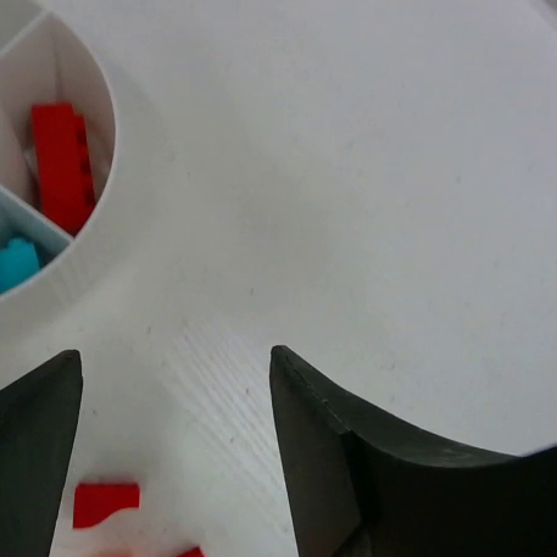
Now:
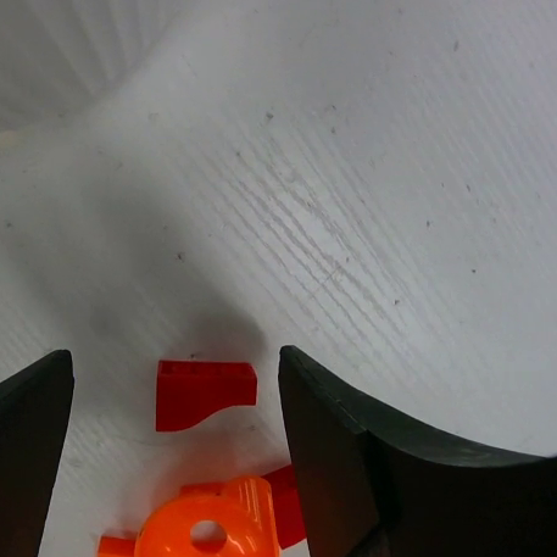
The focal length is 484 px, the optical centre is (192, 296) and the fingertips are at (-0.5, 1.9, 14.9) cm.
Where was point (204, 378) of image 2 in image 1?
[105, 490]
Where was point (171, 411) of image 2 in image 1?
[83, 513]
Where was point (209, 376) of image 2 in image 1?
[109, 488]
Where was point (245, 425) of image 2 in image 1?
[136, 530]
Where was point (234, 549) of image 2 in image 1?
out of view
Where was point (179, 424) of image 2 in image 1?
[89, 523]
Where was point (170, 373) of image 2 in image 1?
[83, 488]
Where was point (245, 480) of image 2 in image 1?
out of view
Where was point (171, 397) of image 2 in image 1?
[83, 504]
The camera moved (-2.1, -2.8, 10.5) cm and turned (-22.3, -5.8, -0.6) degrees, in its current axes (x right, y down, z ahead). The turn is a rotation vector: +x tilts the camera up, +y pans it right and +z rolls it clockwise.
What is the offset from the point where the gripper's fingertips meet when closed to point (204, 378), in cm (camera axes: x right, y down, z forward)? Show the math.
Same point in image 1: (105, 490)
Lens distortion: small
Corrected for the turn = (105, 490) rotated by (22.3, 5.8, 0.6) degrees = (159, 290)
Disparity in y = 290 − 378 = -88 px
Pixels from centre = 290 − 296 = -6 px
Depth = (focal length × move down − pixels from centre × move ahead) ÷ disparity = (484 × (-2.8) − (-6) × 10.5) ÷ (-88) = (-1355.2 − (-63)) ÷ (-88) = -1292.2 ÷ (-88) = 14.7 cm
Right of the camera = (x − centre x) × depth ÷ focal length = (204 − 192) × 14.7 ÷ 484 = 0.4 cm
Down from the camera = (y − centre y) × depth ÷ focal length = (378 − 296) × 14.7 ÷ 484 = 2.5 cm
From the fingertips = (right, down, depth) − fingertips = (0.4, 2.5, 14.7) − (-0.5, 1.9, 14.9) = (0.9, 0.6, -0.2) cm
Between the fingers? yes
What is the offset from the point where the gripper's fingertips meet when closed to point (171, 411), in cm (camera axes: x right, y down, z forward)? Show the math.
Same point in image 1: (83, 513)
Lens distortion: small
Corrected for the turn = (83, 513) rotated by (22.3, 5.8, 0.6) degrees = (140, 309)
Disparity in y = 309 − 411 = -102 px
Pixels from centre = 309 − 296 = 13 px
Depth = (focal length × move down − pixels from centre × move ahead) ÷ disparity = (484 × (-2.8) − 13 × 10.5) ÷ (-102) = (-1355.2 − 136.5) ÷ (-102) = -1491.7 ÷ (-102) = 14.6 cm
Right of the camera = (x − centre x) × depth ÷ focal length = (171 − 192) × 14.6 ÷ 484 = -0.6 cm
Down from the camera = (y − centre y) × depth ÷ focal length = (411 − 296) × 14.6 ÷ 484 = 3.5 cm
From the fingertips = (right, down, depth) − fingertips = (-0.6, 3.5, 14.6) − (-0.5, 1.9, 14.9) = (-0.1, 1.6, -0.3) cm
Between the fingers? yes
